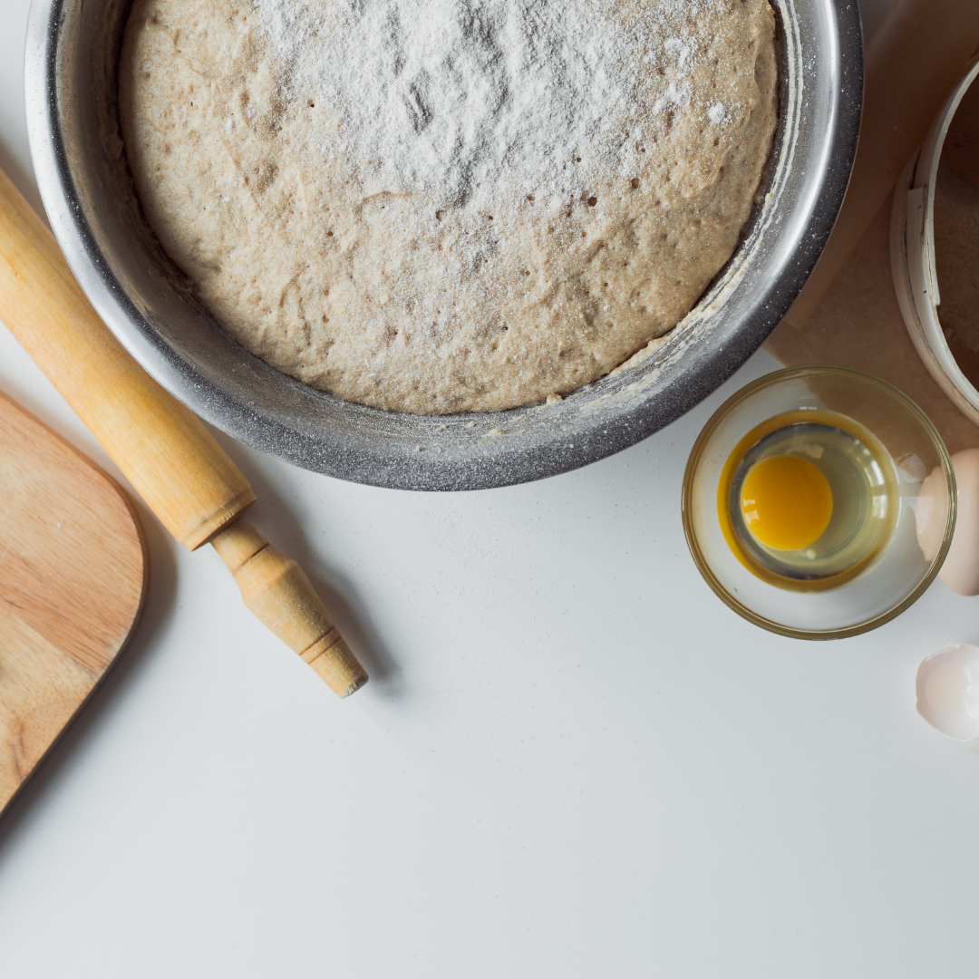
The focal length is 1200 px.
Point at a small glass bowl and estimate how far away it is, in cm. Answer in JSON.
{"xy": [893, 559], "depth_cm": 47.0}
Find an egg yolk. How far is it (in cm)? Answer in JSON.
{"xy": [786, 502], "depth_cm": 48.4}
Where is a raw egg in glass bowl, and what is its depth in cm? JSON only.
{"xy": [818, 501], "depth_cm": 48.6}
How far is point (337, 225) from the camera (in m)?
0.390
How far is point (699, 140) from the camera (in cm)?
38.7
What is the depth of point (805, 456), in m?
0.487
